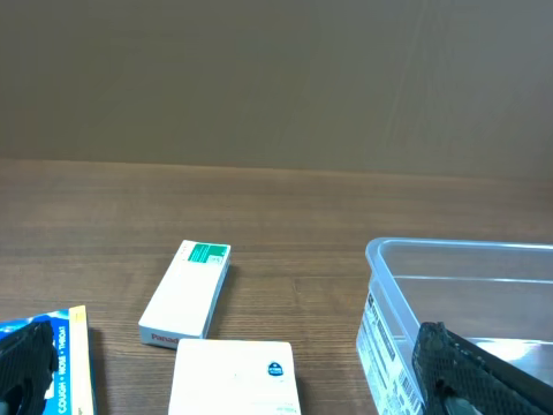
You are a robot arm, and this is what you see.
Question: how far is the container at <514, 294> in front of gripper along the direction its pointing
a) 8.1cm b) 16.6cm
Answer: b

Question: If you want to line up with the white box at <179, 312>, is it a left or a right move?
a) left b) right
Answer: a

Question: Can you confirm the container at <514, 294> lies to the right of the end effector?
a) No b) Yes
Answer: b

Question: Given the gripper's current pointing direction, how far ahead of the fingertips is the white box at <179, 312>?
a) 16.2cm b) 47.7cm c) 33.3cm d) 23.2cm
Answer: a

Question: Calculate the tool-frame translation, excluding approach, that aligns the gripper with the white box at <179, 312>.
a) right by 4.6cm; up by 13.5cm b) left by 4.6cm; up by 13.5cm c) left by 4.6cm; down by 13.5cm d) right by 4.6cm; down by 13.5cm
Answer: c

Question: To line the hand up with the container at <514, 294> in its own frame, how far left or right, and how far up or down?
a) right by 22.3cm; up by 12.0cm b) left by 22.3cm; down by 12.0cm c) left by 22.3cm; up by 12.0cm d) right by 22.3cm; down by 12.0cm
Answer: d

